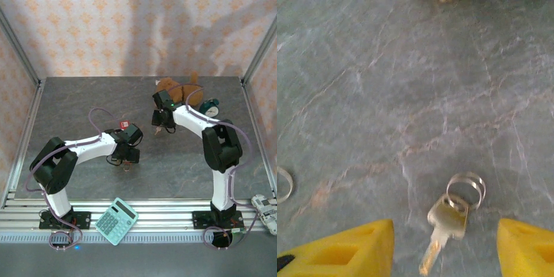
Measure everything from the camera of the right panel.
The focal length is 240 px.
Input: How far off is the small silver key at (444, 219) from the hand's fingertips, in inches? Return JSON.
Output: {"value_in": 1.8}
